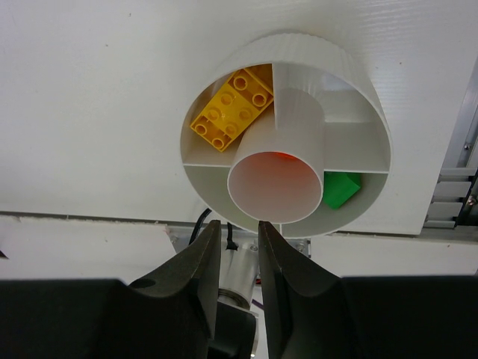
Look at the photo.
**Question:** After mirroring the image left-to-right, on which side of the gripper, left or right, would the green lego at (340,185) sit?
**Answer:** left

**Question:** If a loop walks image rows from top to bottom, which of the green lego at (340,185) or the yellow lego at (246,95) does it hit last?
**Answer:** the green lego

**Question:** Name the side of the green lego at (340,185) where the yellow lego at (246,95) isn't, right or left.
**Answer:** right

